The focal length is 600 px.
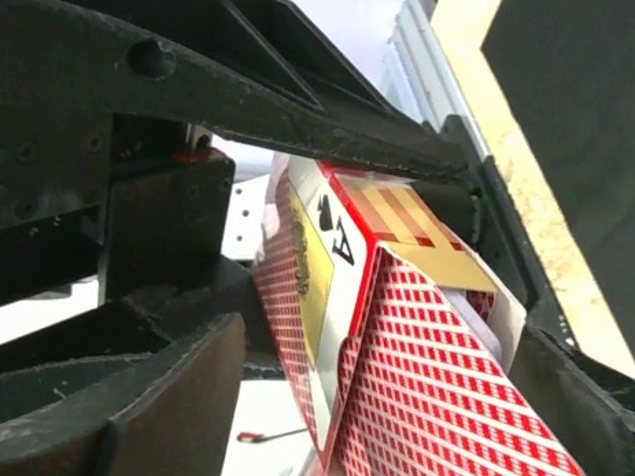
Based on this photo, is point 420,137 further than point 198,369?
Yes

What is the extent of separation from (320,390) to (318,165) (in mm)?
54

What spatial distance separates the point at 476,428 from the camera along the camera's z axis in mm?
92

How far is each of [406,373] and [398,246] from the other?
24 millimetres

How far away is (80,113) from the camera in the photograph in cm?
15.5

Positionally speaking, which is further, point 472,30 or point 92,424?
point 472,30

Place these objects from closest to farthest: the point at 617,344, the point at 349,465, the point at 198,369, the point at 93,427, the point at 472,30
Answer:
1. the point at 93,427
2. the point at 198,369
3. the point at 349,465
4. the point at 617,344
5. the point at 472,30

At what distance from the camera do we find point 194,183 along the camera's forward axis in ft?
0.641

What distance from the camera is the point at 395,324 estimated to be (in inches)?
4.39

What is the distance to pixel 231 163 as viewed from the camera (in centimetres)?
20.6

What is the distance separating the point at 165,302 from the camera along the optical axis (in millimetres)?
192

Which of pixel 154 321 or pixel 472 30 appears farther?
pixel 472 30

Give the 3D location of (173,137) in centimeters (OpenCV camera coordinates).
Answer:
(-4.5, -3.1, 19.2)

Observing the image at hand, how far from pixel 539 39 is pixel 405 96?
23.7cm

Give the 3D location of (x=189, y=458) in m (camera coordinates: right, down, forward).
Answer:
(-0.022, 0.038, 0.104)

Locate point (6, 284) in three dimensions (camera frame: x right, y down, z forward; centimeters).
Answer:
(-8.7, 1.3, 17.6)

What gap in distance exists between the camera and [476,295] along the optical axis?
10.6 centimetres

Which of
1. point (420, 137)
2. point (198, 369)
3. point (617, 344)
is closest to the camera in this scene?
point (198, 369)

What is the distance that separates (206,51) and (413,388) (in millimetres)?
109

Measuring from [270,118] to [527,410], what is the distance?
0.086m

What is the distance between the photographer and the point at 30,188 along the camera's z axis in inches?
6.07

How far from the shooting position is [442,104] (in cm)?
55.2
